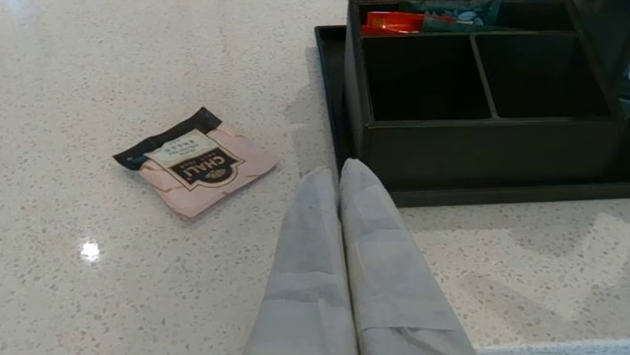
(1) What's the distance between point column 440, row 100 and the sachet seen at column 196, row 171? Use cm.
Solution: roughly 17.4 cm
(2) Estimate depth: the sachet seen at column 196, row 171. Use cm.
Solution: 37.6 cm or so.
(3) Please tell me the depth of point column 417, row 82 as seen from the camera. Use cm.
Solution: It's roughly 37.5 cm from the lens.
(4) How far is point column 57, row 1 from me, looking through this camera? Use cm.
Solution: It's 60.1 cm away.
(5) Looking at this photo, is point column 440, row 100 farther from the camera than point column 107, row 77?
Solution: no
